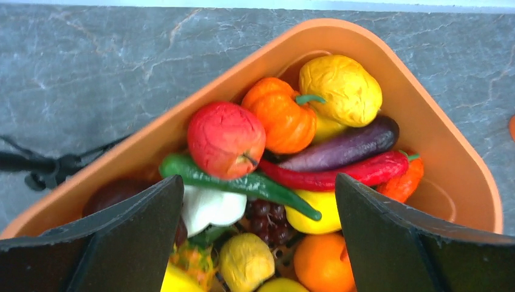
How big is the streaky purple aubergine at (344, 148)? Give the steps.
Physical size ≈ 12.4 cm
Edge pixels: (295, 170), (398, 126)
Size in the image = √((398 − 295)² + (170 − 126)²) = 112 px
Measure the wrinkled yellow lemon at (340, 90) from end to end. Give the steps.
Physical size ≈ 8.6 cm
Edge pixels: (310, 60), (371, 120)
Size in the image = √((371 − 310)² + (120 − 60)²) = 86 px
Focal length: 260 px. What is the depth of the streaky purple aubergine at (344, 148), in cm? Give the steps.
Depth = focal length × physical size ÷ size in the image = 260 × 12.4 ÷ 112 = 28.8 cm
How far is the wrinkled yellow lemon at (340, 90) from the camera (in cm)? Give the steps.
Depth = focal length × physical size ÷ size in the image = 260 × 8.6 ÷ 86 = 26.0 cm
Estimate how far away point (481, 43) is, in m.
0.483
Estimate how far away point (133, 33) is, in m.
0.384
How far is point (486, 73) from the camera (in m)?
0.473
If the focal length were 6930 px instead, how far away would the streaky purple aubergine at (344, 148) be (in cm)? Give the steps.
Depth = focal length × physical size ÷ size in the image = 6930 × 12.4 ÷ 112 = 767.2 cm
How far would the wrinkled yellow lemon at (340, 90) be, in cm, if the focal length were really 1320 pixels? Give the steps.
Depth = focal length × physical size ÷ size in the image = 1320 × 8.6 ÷ 86 = 132.0 cm
